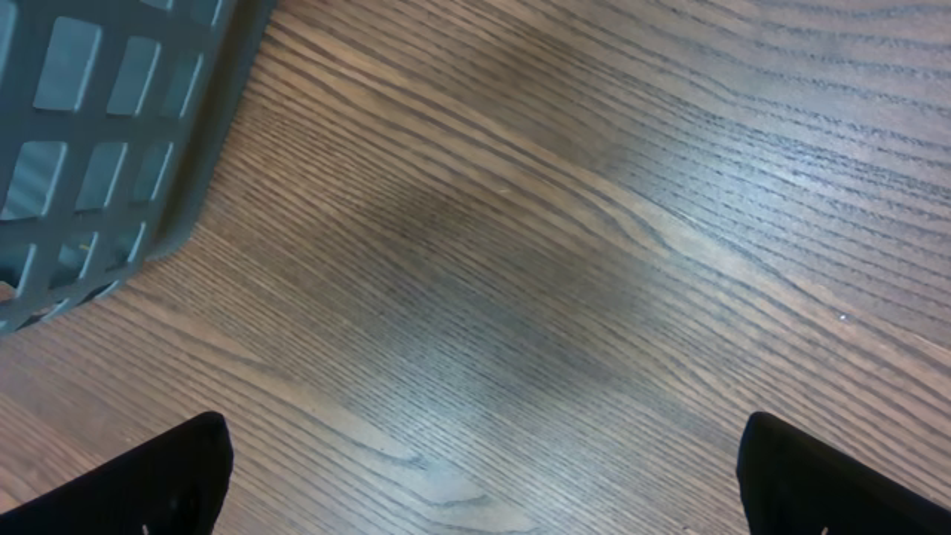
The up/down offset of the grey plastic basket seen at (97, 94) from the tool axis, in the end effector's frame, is 56 millimeters up.
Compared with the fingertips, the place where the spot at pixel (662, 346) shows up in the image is higher.
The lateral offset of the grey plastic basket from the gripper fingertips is 117 millimeters to the left.
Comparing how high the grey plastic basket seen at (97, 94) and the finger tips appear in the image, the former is higher.
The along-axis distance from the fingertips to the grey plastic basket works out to 85 millimeters.
